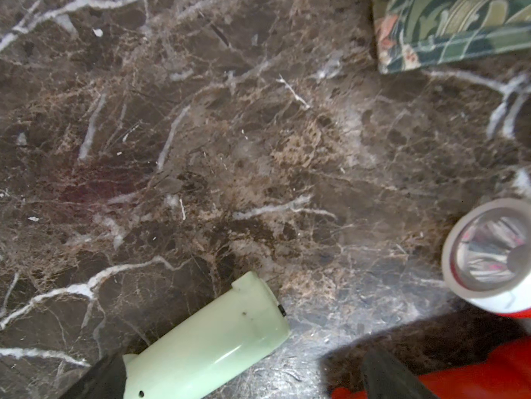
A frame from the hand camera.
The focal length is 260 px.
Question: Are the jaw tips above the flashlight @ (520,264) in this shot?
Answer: no

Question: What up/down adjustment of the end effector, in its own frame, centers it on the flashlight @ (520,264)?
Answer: up 2.8 cm

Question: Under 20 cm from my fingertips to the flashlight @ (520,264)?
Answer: yes

